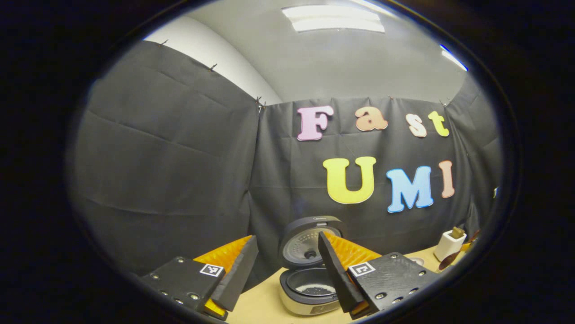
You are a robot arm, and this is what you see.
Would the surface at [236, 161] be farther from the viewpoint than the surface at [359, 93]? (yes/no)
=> No.
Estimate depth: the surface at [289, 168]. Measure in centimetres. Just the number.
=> 103.6
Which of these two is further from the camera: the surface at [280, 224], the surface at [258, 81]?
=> surface at [258, 81]
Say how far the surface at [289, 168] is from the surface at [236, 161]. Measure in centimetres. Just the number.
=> 40.6
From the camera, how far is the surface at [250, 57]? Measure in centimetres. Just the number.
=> 188.0
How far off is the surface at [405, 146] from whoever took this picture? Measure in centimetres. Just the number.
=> 77.8
